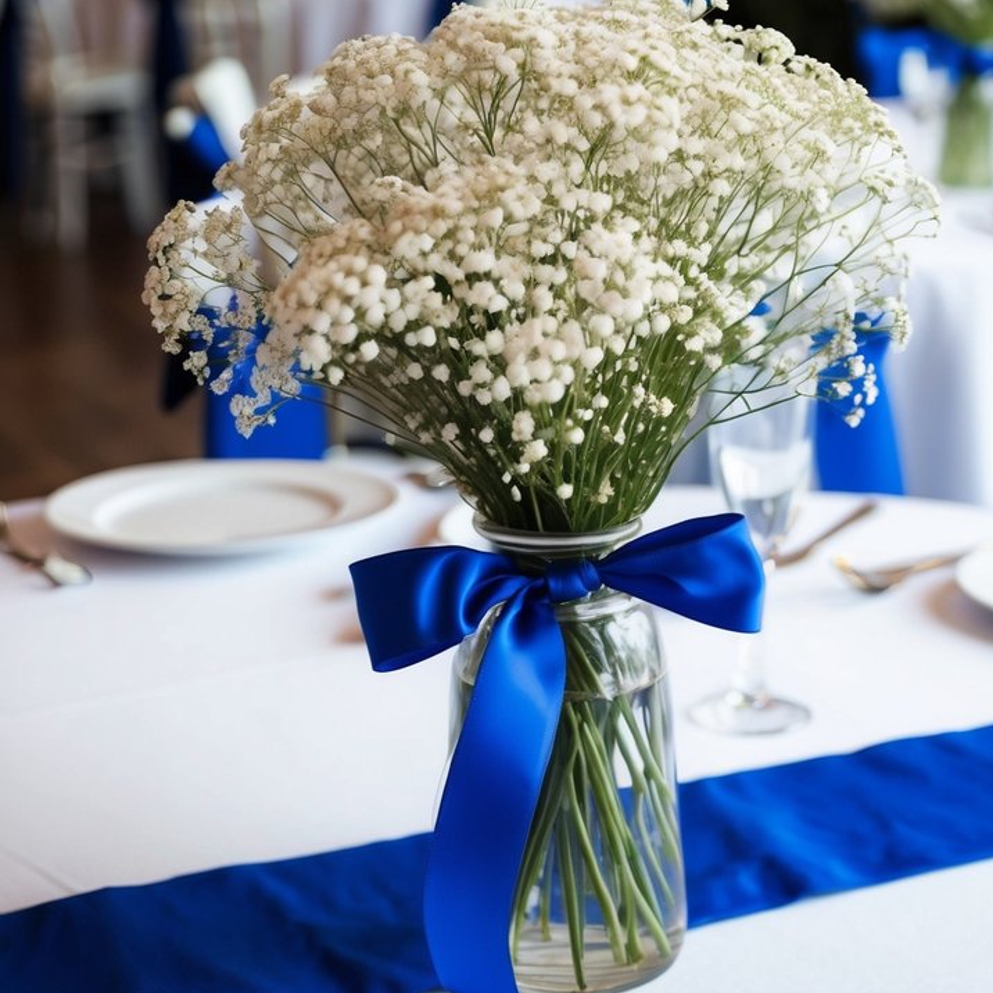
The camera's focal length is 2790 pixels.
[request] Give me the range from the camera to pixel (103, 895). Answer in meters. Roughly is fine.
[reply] 1.25 meters
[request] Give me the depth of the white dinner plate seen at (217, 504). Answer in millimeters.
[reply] 1760 millimeters
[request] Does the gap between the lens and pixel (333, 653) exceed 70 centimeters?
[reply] yes
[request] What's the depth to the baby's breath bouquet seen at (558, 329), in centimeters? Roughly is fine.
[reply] 109 centimeters
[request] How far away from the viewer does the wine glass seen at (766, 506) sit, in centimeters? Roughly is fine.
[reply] 144 centimeters
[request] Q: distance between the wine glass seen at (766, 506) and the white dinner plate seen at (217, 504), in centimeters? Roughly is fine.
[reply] 46 centimeters
